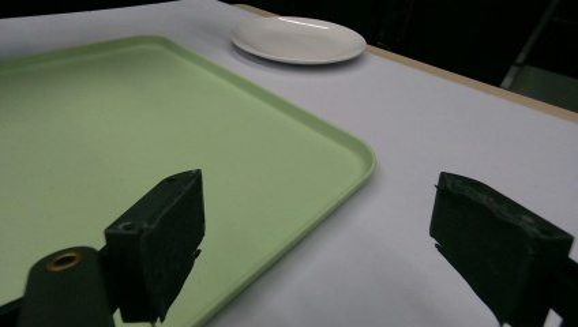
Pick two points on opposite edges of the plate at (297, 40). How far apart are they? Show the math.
Actual size ~ 19.9 cm
Opposite edges: (232, 35), (365, 46)
Apparent size = sqrt((365 - 232)**2 + (46 - 35)**2) = 133 px
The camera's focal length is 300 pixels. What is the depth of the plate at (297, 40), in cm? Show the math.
Depth = focal length * actual size / apparent size = 300 * 19.9 / 133 = 44.9 cm
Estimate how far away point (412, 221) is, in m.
0.209
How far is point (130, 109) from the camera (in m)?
0.286
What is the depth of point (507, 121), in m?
0.322
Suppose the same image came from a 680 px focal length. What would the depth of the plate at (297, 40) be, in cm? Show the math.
Depth = focal length * actual size / apparent size = 680 * 19.9 / 133 = 101.7 cm
